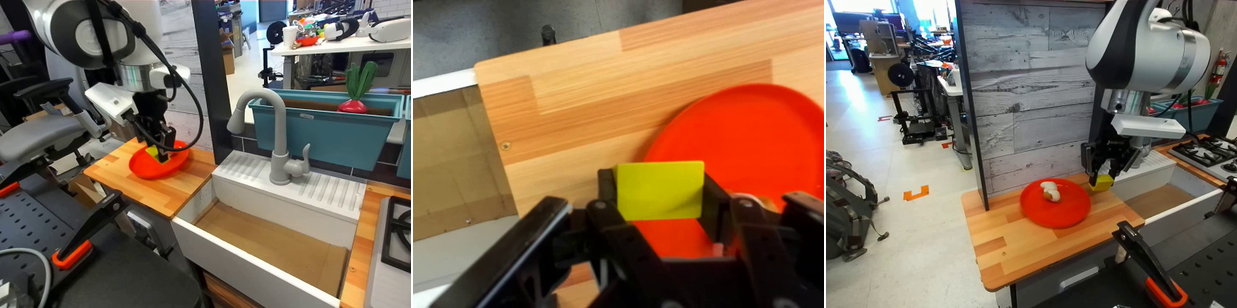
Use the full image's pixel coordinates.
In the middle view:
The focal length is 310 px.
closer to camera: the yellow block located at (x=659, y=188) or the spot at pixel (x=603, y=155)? yellow block located at (x=659, y=188)
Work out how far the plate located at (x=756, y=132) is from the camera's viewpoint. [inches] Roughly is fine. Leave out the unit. 11
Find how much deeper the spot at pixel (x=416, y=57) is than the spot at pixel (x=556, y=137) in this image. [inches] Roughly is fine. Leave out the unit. 18
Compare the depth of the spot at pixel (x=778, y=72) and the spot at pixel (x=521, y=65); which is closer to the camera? spot at pixel (x=521, y=65)
